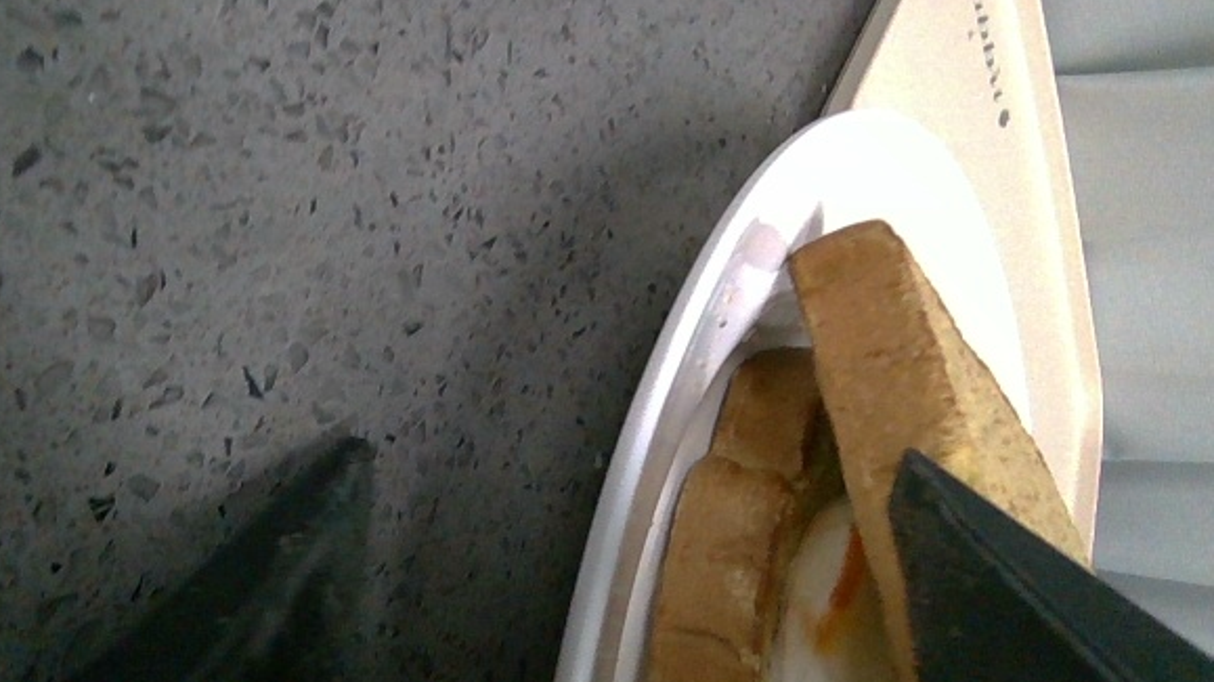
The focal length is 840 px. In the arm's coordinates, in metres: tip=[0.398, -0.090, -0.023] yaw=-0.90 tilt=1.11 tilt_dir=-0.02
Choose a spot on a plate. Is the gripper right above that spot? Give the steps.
Plate: at (862, 164)
Where the gripper would land: (475, 479)
Offset right in the image ≈ 0.054 m
Offset up in the image ≈ 0.057 m
Image right, in the arm's axes = (cos(yaw), sin(yaw)) = (cos(-0.90), sin(-0.90)) = (0.622, -0.783)
Image up, in the arm's axes = (-sin(yaw), cos(yaw)) = (0.783, 0.622)
Move = offset right × image right + offset up × image up = 0.054 × (0.622, -0.783) + 0.057 × (0.783, 0.622) = (0.078, -0.007) m
Target = tip + move = (0.398, -0.090) + (0.078, -0.007) = (0.476, -0.097) m
Distance to move = √(0.078² + (-0.007)²) = 0.078 m
Lined up (within 0.02 m)? 0.078 ≥ 0.02, so no
